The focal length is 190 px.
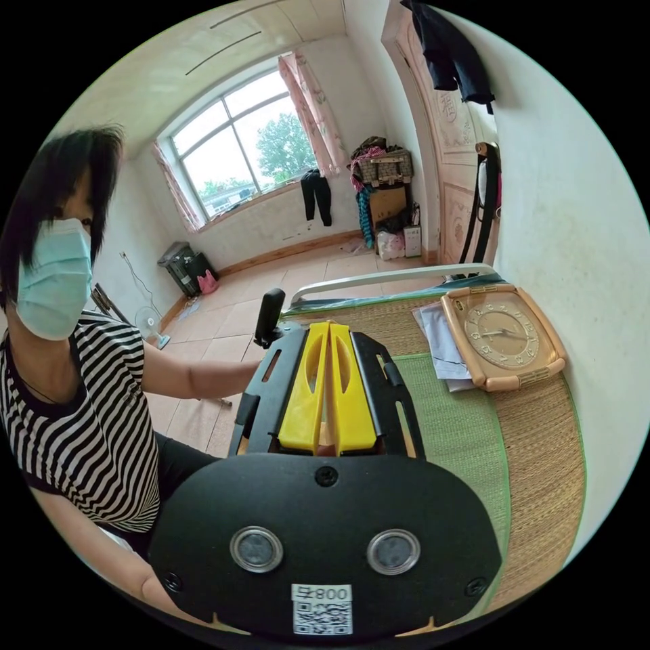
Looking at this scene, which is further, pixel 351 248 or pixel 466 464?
pixel 351 248

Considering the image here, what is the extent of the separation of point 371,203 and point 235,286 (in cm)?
312.7

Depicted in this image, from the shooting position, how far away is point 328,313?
1.006 m

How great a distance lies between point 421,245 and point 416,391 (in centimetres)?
252.8

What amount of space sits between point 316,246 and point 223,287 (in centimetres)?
236.5

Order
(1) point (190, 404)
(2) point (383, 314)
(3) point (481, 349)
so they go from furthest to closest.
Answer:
(1) point (190, 404), (2) point (383, 314), (3) point (481, 349)

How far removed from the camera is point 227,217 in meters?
3.414

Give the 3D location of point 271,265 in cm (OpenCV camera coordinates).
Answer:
(-120.9, -147.4, 389.3)

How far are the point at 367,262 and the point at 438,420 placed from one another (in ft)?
8.620

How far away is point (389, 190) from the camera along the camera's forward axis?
2.099 metres

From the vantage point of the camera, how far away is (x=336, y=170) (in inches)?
100.63

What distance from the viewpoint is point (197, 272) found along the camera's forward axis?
158.17 inches

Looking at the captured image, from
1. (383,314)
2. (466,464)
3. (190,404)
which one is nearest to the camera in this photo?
(466,464)

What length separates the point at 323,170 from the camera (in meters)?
2.566

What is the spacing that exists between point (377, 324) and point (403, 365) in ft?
0.814

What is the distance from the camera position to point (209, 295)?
4.040 meters

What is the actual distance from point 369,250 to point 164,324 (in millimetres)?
5051

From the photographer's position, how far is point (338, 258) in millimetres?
3125

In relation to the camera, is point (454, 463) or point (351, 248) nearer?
point (454, 463)

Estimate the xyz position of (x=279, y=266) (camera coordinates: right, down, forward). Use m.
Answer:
(-0.972, -1.360, 3.698)

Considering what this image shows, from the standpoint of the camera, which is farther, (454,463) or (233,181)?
(233,181)

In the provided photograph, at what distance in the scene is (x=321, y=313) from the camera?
39.96 inches

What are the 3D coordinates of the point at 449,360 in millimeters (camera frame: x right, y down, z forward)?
(445, 101, 603)
